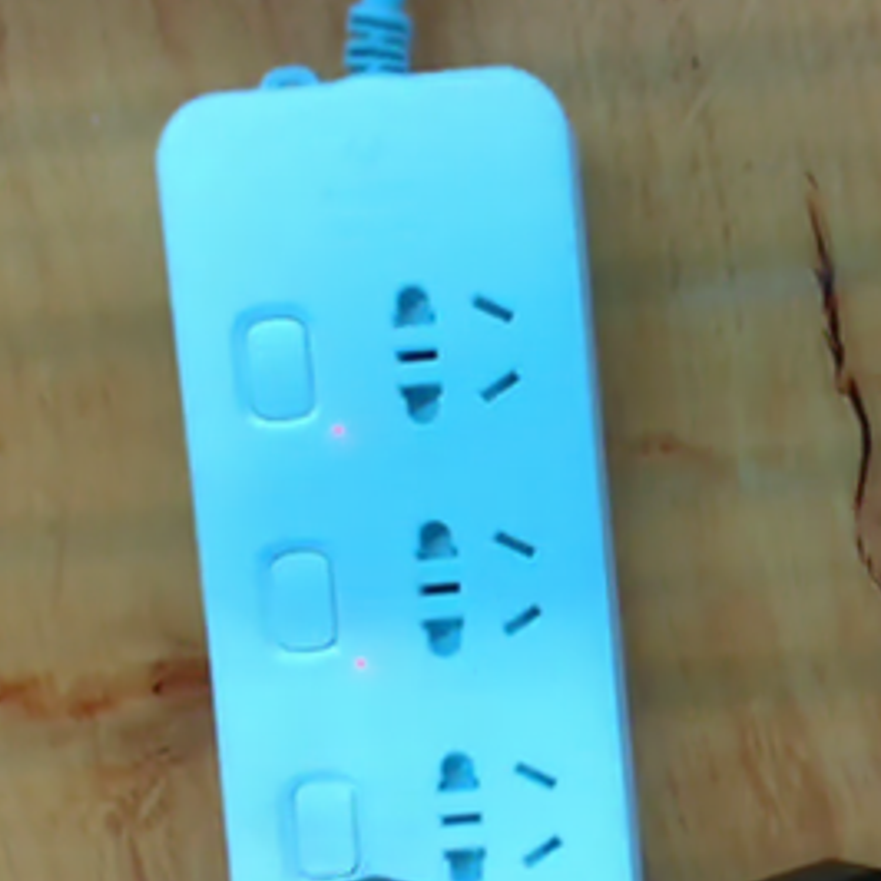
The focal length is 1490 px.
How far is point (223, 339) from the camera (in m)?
0.268
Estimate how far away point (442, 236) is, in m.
0.265
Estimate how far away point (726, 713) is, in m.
0.299
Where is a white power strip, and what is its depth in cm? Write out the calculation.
Location: (534, 382)
Endpoints: (186, 436), (594, 393)
Span in the image = sqrt((594 - 186)**2 + (436 - 393)**2) = 410 px
True span ~ 7.4 cm
Distance = focal length * true span / span in the image = 1490 * 7.4 / 410 = 26.9 cm
